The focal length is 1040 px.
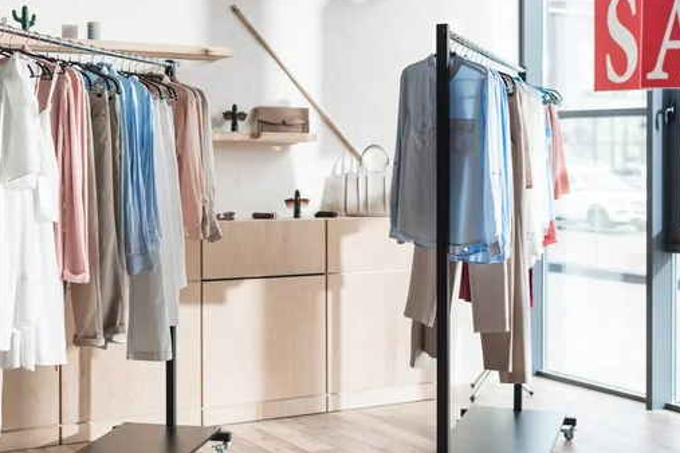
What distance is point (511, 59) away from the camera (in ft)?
19.8

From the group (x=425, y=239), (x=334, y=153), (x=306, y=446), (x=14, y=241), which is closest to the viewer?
(x=14, y=241)

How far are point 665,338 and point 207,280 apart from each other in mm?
2326

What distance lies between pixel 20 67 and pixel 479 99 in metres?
1.50

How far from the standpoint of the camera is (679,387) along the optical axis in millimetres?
5314

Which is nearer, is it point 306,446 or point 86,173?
point 86,173

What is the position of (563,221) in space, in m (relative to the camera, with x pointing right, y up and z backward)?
(1.28, 0.03, -5.96)

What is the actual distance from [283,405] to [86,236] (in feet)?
6.52

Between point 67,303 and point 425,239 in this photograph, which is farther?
point 67,303

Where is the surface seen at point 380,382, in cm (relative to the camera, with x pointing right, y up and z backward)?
(21, -81, -541)

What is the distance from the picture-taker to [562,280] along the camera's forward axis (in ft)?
19.6

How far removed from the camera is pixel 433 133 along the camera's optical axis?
361cm

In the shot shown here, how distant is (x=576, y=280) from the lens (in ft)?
19.3

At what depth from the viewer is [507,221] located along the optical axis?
12.2 ft

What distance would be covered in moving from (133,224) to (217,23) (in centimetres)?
190

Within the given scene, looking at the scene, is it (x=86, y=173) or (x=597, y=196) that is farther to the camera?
(x=597, y=196)

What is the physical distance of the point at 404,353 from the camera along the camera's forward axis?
17.9 ft

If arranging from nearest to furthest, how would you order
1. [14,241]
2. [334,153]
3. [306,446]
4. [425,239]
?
[14,241], [425,239], [306,446], [334,153]

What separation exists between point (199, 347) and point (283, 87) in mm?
1431

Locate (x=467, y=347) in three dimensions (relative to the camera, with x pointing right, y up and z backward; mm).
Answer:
(727, -693, -5956)

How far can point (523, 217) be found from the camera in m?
3.93

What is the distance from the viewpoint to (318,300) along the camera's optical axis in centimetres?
524

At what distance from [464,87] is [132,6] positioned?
2107 mm
